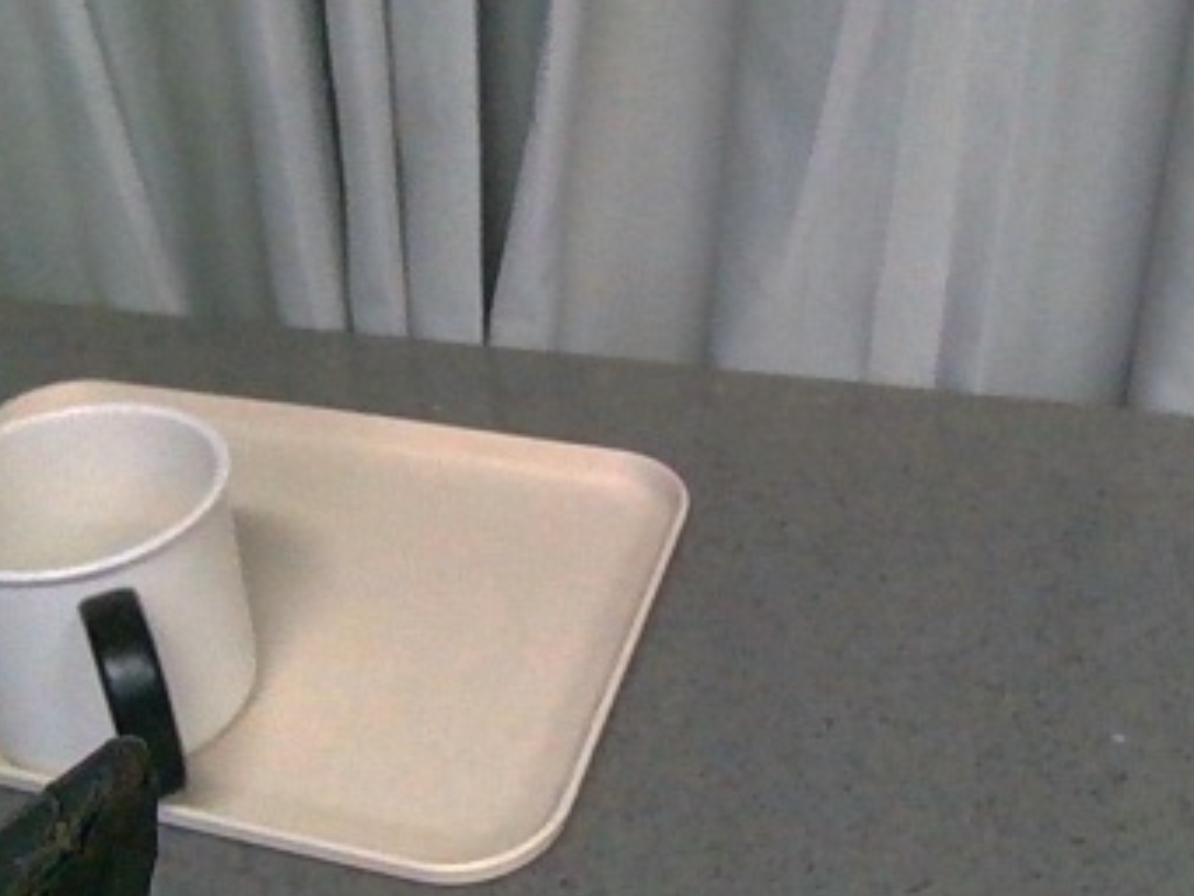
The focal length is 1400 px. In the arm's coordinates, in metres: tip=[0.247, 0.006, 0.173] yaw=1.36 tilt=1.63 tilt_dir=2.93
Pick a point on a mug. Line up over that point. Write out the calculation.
Mug: at (71, 530)
Going straight down, the gripper lands: below the picture
Offset right in the picture ≈ -0.190 m
Offset up in the picture ≈ 0.312 m
Picture right, in the arm's axes = (cos(yaw), sin(yaw)) = (cos(1.36), sin(1.36)) = (0.209, 0.978)
Picture up, in the arm's axes = (-sin(yaw), cos(yaw)) = (-0.978, 0.209)
Move = offset right × picture right + offset up × picture up = -0.190 × (0.209, 0.978) + 0.312 × (-0.978, 0.209) = (-0.345, -0.121) m
Target = tip + move = (0.247, 0.006) + (-0.345, -0.121) = (-0.098, -0.115) m
Distance to move = √((-0.345)² + (-0.121)²) = 0.366 m
Lined up to begin with (within 0.02 m)? 0.366 ≥ 0.02, so no
